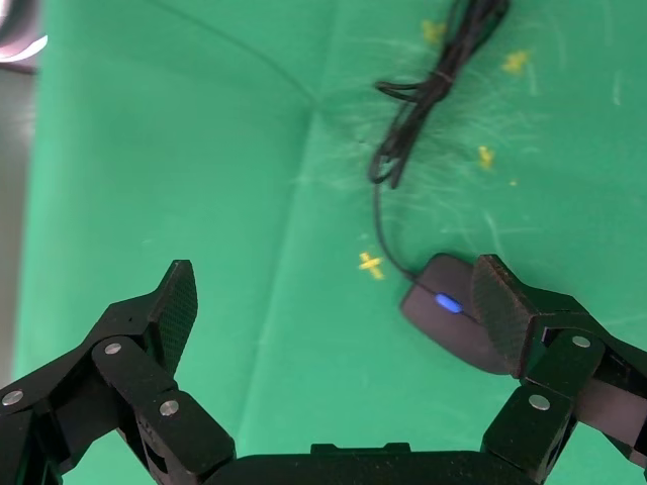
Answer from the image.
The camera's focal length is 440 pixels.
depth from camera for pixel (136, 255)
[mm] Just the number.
275
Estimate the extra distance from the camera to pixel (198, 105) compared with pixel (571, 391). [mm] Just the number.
169
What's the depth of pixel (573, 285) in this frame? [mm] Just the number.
317
